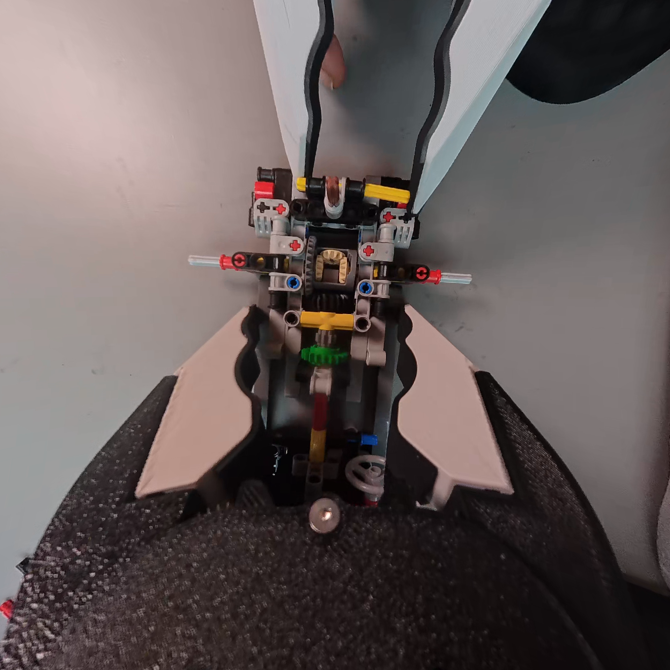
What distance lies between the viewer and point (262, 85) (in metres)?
0.142

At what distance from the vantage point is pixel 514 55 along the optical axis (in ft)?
0.276

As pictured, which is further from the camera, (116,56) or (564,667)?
(116,56)

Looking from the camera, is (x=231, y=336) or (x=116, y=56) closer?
(x=231, y=336)

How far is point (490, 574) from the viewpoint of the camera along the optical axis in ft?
0.146

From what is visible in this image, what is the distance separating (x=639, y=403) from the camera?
6.36 inches

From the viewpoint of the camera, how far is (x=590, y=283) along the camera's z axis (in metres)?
0.154

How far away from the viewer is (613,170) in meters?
0.148

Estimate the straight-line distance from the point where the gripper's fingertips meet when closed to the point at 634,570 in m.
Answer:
0.243

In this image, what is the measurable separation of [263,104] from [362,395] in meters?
0.158

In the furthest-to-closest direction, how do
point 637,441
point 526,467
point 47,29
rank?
point 637,441
point 47,29
point 526,467

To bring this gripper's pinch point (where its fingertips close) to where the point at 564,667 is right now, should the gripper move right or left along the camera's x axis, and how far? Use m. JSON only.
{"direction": "right", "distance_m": 0.030}

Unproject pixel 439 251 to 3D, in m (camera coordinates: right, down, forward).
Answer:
(0.056, -0.045, 0.152)

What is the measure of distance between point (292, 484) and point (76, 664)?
0.105m

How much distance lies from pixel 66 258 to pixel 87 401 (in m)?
0.078

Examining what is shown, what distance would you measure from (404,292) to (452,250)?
0.034 meters

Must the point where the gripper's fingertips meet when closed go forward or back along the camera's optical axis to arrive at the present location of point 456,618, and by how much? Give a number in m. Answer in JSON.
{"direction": "back", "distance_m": 0.112}

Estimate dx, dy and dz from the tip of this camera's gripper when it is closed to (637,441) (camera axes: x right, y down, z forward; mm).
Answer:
(176, 77, 11)

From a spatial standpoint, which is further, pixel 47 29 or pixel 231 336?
pixel 47 29

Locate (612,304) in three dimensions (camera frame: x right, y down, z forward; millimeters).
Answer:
(154, -17, 156)

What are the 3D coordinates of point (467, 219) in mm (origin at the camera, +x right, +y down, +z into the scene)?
(71, -62, 150)

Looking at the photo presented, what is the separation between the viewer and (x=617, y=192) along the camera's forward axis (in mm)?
149

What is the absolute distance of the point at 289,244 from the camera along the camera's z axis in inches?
4.84

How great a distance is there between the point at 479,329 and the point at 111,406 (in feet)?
0.689

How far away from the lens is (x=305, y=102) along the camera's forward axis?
9.6 cm

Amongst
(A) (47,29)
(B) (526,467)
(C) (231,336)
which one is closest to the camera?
(B) (526,467)

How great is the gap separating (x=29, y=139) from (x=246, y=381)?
0.575ft
